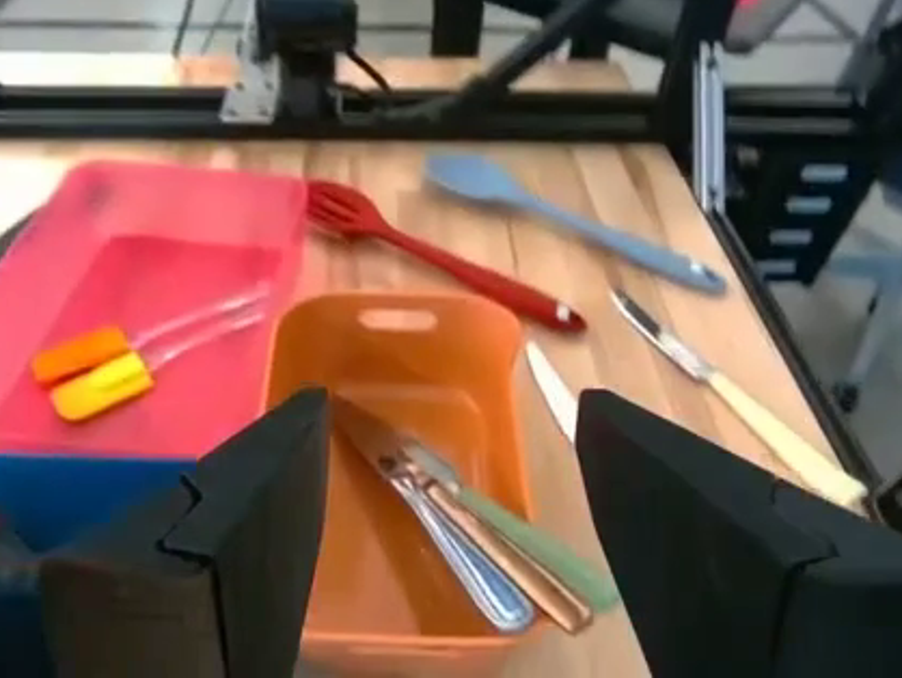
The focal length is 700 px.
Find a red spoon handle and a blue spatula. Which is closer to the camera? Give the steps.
Red spoon handle: pixel (551, 312), depth ≈ 51.1 cm
Blue spatula: pixel (465, 173), depth ≈ 63.5 cm
Comparison: 51.1 < 63.5
Closer: red spoon handle
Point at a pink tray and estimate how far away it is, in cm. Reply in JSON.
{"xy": [154, 238], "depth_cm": 57.6}
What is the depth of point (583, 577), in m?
0.311
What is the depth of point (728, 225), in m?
0.600
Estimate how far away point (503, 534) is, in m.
0.334
